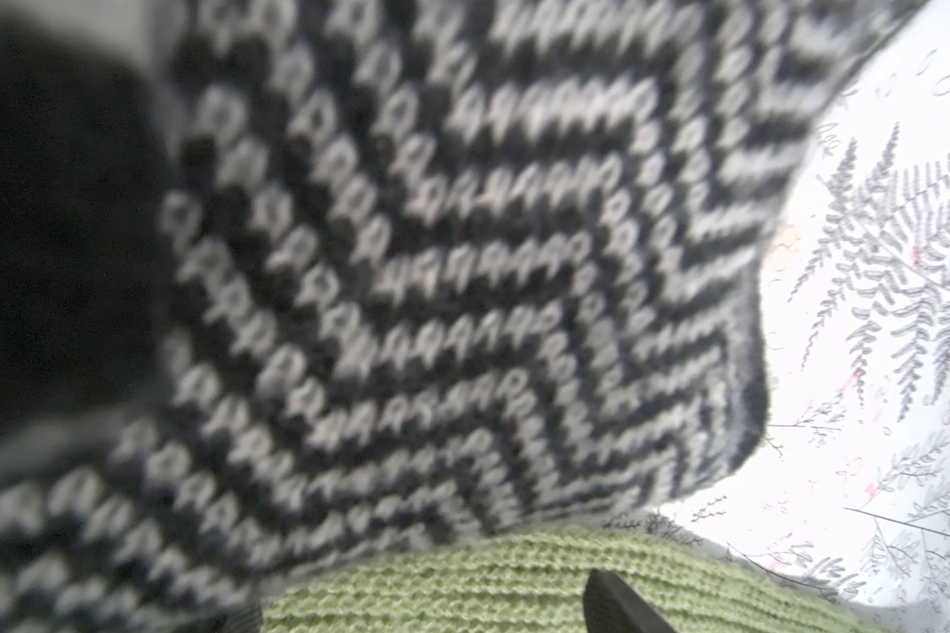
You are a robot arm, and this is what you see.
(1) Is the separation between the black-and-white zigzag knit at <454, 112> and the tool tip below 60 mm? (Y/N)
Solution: N.
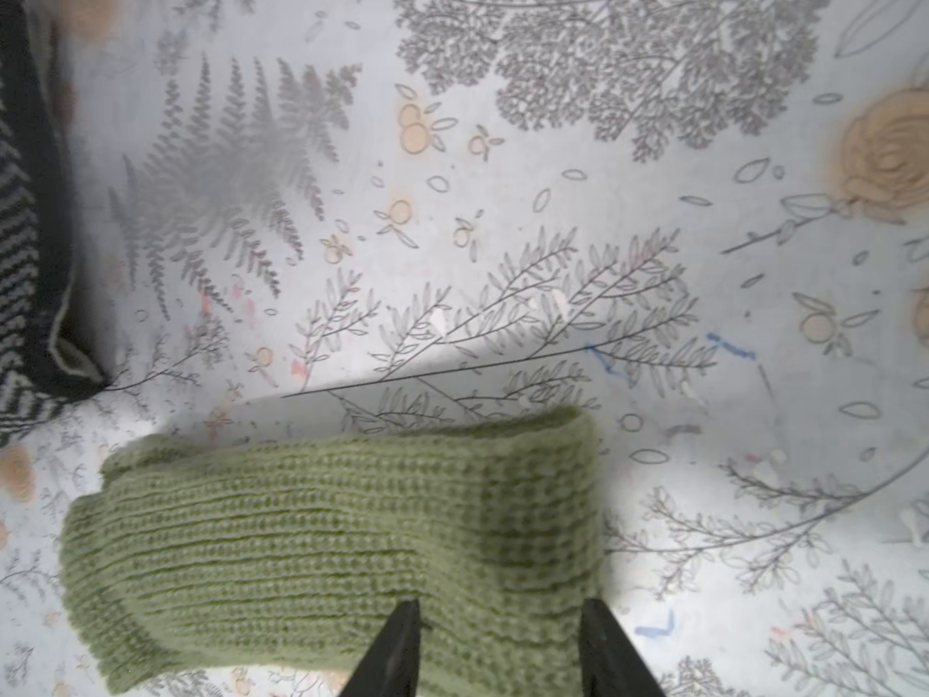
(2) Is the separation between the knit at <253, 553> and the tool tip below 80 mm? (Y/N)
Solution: N.
